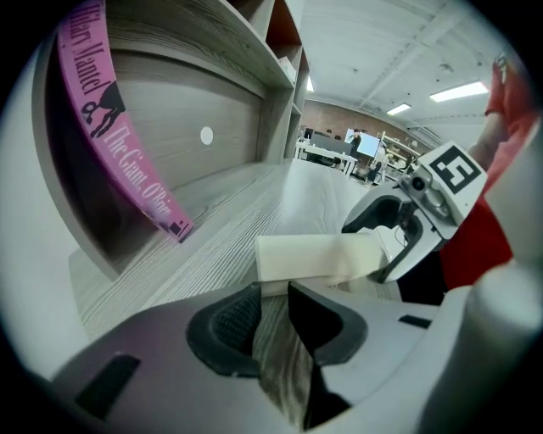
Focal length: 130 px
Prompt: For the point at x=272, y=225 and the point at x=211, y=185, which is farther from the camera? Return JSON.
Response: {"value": "point at x=211, y=185"}

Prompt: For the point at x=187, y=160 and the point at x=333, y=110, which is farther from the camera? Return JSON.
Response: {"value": "point at x=333, y=110"}

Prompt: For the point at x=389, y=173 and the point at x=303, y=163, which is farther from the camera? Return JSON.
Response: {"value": "point at x=389, y=173"}

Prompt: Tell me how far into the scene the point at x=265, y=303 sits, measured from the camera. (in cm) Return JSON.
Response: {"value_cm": 10.7}

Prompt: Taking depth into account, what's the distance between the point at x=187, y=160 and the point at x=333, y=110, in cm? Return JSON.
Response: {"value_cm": 494.2}

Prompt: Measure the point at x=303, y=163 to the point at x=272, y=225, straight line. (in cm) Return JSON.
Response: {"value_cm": 65.6}

